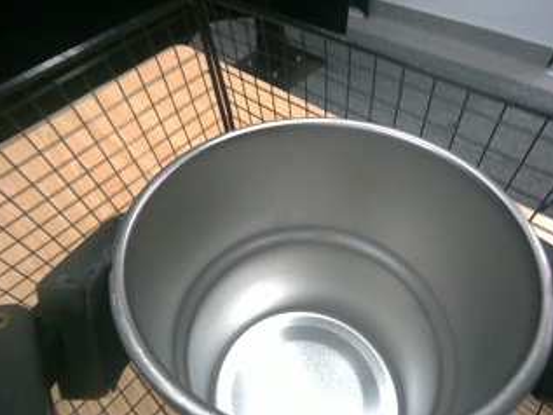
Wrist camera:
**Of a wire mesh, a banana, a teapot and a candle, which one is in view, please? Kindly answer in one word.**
Mesh

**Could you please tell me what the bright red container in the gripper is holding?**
The container is actually silvery metal rather than red, and it looks empty.

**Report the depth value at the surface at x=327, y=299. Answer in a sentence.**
The distance between the camera and the surface at x=327, y=299 comes out to 4.7 inches.

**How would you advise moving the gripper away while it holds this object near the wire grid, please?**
Keep a steady grip on it and lift it clear of the wire grid before moving sideways.

